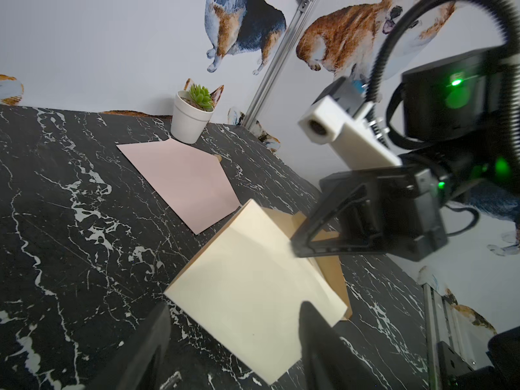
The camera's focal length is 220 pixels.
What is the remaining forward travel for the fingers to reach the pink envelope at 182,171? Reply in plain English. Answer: Along the tool axis, the pink envelope at 182,171 sits beyond the tool tip by 32.6 centimetres.
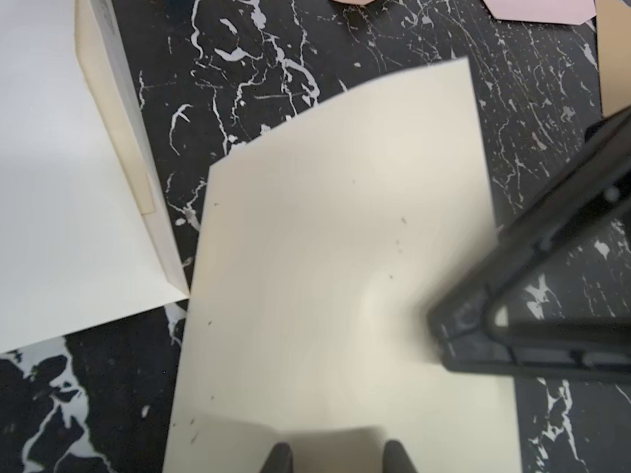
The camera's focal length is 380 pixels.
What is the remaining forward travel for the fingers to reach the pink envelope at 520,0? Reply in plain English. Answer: Along the tool axis, the pink envelope at 520,0 sits beyond the tool tip by 32.3 centimetres.
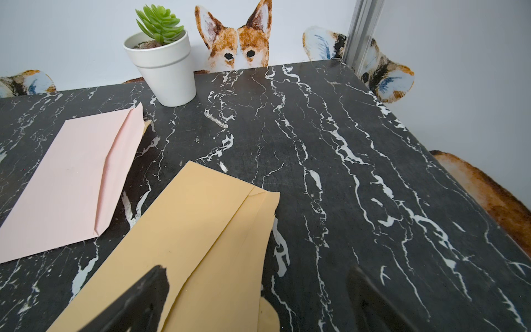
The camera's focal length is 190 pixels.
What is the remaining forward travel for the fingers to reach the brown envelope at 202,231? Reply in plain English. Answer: Along the tool axis, the brown envelope at 202,231 sits beyond the tool tip by 7.4 centimetres.
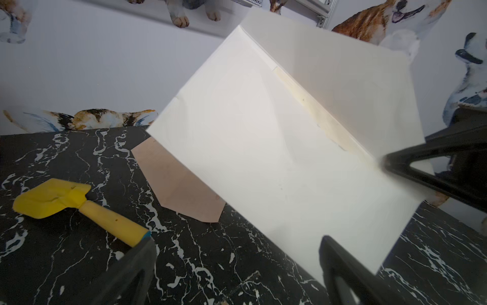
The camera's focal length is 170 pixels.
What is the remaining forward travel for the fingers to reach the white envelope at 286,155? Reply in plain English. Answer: Along the tool axis, the white envelope at 286,155 sits beyond the tool tip by 5.5 centimetres.
